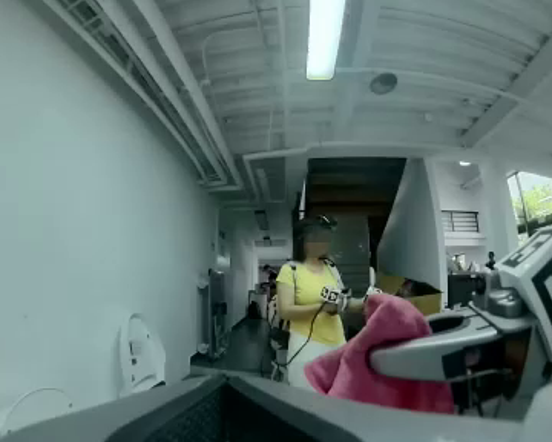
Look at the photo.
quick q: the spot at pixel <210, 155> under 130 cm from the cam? No.
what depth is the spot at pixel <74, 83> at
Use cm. About 91.9 cm.
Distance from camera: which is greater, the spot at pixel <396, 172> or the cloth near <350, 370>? The spot at pixel <396, 172>.
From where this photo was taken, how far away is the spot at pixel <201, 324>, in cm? About 257.5 cm.
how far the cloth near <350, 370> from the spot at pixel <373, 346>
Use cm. About 3.4 cm.
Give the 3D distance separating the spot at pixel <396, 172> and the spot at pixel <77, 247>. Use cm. About 349.9 cm.
